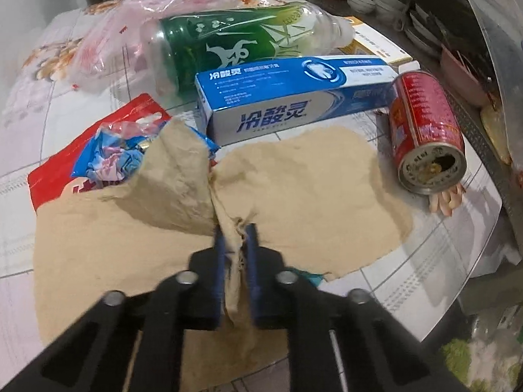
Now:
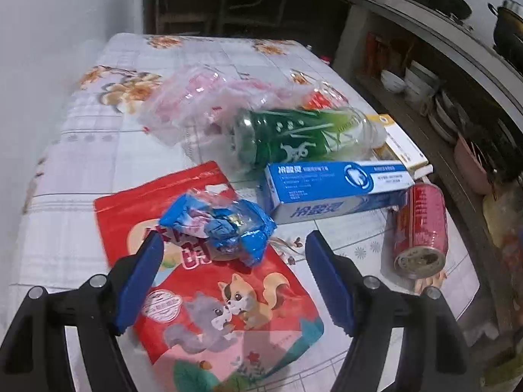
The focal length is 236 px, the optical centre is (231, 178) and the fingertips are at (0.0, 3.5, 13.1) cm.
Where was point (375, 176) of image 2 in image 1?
[346, 69]
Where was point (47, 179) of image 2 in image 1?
out of view
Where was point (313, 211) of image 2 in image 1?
[267, 118]
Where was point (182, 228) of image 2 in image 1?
[94, 174]
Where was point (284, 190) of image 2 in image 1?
[217, 95]
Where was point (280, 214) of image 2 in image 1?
[219, 129]
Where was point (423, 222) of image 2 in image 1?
[425, 112]
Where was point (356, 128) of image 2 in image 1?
[308, 18]
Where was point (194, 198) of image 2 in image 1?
[107, 134]
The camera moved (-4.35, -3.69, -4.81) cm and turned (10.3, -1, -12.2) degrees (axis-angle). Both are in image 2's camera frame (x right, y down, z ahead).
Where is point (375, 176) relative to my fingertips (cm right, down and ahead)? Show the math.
In image 1: (346, 69)
Lens distortion: too large to triangulate
Estimated depth ≈ 22.9 cm
Right of the camera ≈ 16.1 cm
Down from the camera ≈ -0.2 cm
From the fingertips = (right, down, depth) - fingertips = (16.1, -0.2, 22.9) - (0.0, 3.5, 13.1) = (16.1, -3.7, 9.8) cm
Between the fingers? no
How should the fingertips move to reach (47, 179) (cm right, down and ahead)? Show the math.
In image 1: out of view, so can't triangulate
Estimated depth ≈ 20.3 cm
Right of the camera ≈ -20.4 cm
Down from the camera ≈ 0.2 cm
From the fingertips = (right, down, depth) - fingertips = (-20.4, 0.2, 20.3) - (0.0, 3.5, 13.1) = (-20.4, -3.3, 7.2) cm
Between the fingers? no
